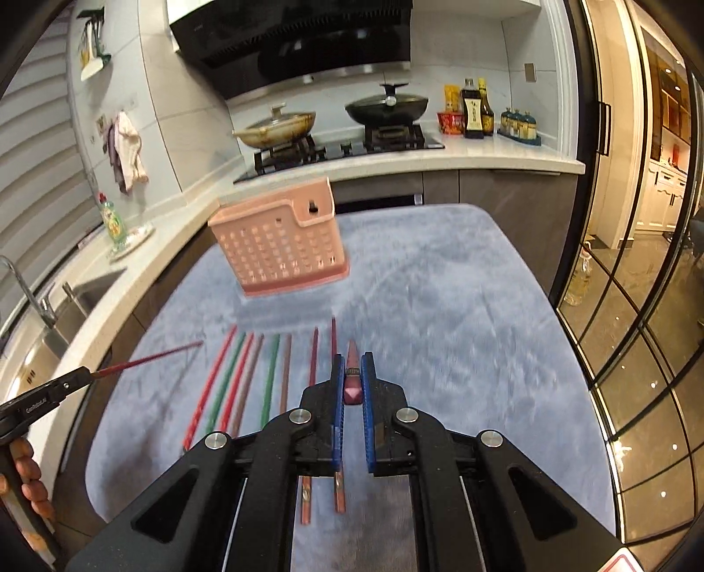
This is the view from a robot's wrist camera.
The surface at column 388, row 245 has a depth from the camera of 47.4 centimetres.
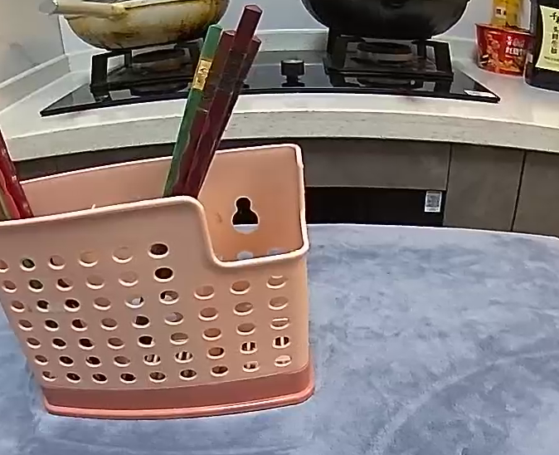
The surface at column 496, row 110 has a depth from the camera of 73.3 centimetres.
